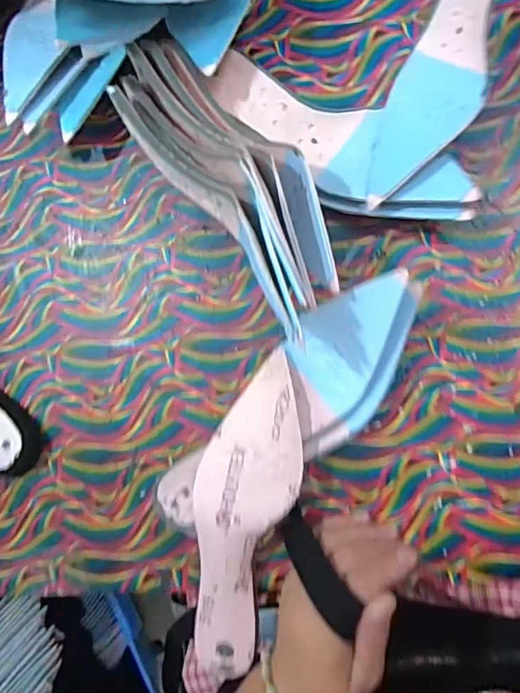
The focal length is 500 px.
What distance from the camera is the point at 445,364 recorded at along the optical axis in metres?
0.35

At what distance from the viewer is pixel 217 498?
0.35 meters

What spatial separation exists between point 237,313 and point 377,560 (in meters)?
0.20

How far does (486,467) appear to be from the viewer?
34.3 cm

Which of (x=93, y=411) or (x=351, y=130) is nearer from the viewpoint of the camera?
(x=351, y=130)

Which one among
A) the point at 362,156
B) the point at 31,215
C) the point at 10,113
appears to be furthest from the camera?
the point at 31,215

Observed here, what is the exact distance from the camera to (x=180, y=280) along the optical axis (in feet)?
1.31

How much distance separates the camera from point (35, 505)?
0.42m

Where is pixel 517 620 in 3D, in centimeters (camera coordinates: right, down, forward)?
(20.8, 21.9, 39.6)

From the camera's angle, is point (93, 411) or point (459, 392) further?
point (93, 411)

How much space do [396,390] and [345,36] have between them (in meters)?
0.28

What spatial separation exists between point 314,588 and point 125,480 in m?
0.17

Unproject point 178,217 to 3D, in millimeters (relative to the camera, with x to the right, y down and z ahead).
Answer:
(-62, -104, 403)

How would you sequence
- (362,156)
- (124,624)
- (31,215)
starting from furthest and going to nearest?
(124,624), (31,215), (362,156)

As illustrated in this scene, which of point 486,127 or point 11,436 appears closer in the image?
point 486,127

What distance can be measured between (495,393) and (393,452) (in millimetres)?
83

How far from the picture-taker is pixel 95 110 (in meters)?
0.41

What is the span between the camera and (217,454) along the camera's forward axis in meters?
0.35

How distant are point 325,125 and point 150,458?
0.28 m

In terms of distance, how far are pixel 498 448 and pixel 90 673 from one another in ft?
3.19

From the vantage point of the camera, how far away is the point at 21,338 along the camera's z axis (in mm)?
429

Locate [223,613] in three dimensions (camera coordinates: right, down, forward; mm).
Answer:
(-24, 193, 379)

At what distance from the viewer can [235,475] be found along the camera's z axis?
34.8 centimetres
